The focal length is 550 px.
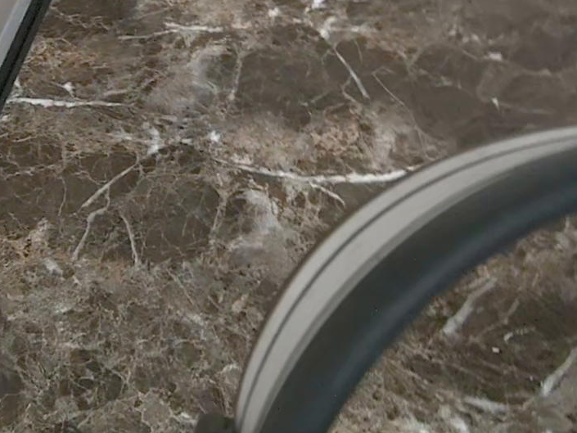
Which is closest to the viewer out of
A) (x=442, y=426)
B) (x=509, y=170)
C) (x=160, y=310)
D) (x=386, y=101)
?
(x=509, y=170)

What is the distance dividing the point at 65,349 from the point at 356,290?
311 mm

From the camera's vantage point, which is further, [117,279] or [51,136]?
[51,136]

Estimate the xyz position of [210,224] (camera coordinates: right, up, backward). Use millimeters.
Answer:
(-51, -3, -354)

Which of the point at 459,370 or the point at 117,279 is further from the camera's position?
the point at 117,279

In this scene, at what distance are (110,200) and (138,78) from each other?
9.0 centimetres

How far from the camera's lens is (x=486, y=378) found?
0.317 m

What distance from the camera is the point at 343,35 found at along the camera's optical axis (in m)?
0.390

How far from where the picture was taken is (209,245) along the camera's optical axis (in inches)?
13.81

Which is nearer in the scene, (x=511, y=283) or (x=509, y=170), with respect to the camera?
(x=509, y=170)

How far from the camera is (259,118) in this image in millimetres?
375

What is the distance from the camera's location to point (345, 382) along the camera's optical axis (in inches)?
2.68

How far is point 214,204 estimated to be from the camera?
1.178ft

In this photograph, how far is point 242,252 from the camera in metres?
0.347

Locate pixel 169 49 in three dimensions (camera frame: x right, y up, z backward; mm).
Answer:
(-91, 119, -399)

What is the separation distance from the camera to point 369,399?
0.318m

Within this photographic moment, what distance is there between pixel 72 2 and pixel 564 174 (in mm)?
442

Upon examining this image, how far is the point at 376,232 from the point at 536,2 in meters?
0.374

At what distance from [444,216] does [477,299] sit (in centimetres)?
27.5

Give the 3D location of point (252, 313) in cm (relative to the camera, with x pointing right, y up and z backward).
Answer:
(-2.3, -5.1, -33.6)

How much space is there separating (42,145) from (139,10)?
12.5 cm

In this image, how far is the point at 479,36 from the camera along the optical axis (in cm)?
37.9

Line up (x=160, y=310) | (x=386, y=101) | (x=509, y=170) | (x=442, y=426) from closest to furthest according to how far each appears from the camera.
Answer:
(x=509, y=170), (x=442, y=426), (x=160, y=310), (x=386, y=101)
